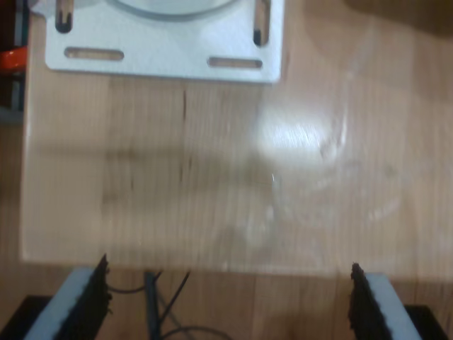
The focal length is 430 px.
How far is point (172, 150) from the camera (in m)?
0.24
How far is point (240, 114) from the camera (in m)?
0.25
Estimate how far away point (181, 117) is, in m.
0.24
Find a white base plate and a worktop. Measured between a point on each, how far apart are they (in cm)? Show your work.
White base plate: pixel (163, 42), depth ≈ 23.5 cm
Worktop: pixel (213, 178), depth ≈ 24.8 cm
Difference in the image plane ≈ 7.8 cm
Depth difference = 24.8 - 23.5 = 1.3 cm
Total distance = √(difference in the image plane² + depth difference²) = √(7.8² + 1.3²) = 7.9 cm
